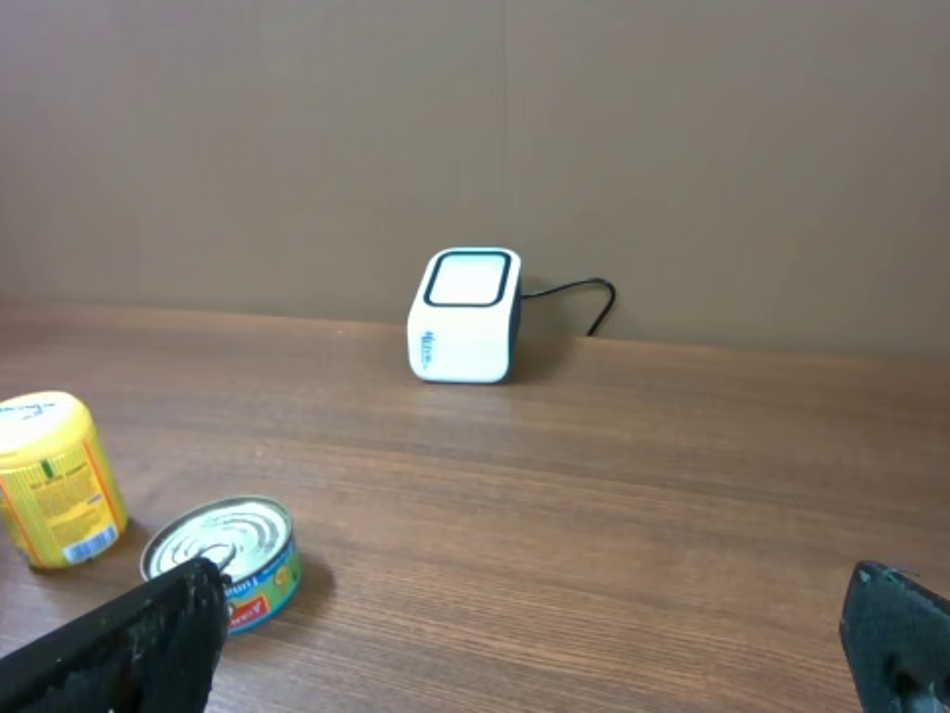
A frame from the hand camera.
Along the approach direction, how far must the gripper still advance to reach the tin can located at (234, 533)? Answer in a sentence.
In the gripper's forward direction, the gap from the tips to the tin can located at (234, 533) measures 19.7 centimeters.
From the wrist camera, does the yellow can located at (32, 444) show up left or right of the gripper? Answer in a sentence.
To bring the tool in line with the yellow can located at (32, 444), nudge it left.
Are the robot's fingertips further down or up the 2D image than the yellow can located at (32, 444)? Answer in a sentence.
In the 2D image, the robot's fingertips appear further down.
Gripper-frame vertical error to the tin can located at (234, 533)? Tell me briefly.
You'd move 15.7 centimeters down.
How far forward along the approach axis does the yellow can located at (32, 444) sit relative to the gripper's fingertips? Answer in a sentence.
The forward distance from the fingertips along the tool axis to the yellow can located at (32, 444) is 21.2 centimeters.
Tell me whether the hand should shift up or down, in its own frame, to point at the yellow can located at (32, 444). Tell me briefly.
The gripper should go down.
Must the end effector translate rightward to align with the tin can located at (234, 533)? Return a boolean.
false
